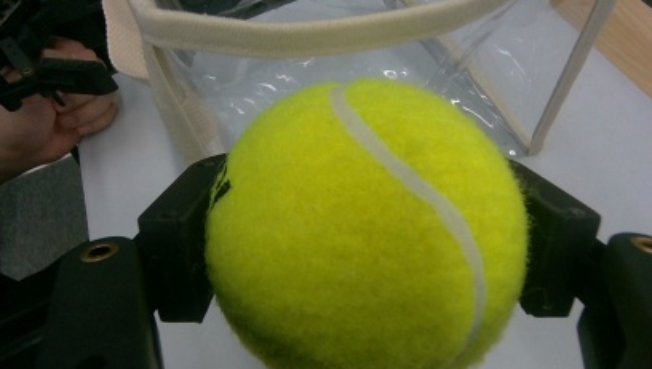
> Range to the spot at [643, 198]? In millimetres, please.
around 263 millimetres
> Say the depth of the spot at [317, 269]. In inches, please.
around 2.4 inches
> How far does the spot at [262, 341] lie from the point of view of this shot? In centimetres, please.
around 6.7 centimetres
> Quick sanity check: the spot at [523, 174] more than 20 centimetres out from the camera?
nope
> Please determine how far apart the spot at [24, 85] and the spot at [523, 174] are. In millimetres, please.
around 299 millimetres
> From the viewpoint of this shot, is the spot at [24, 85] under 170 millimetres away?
nope
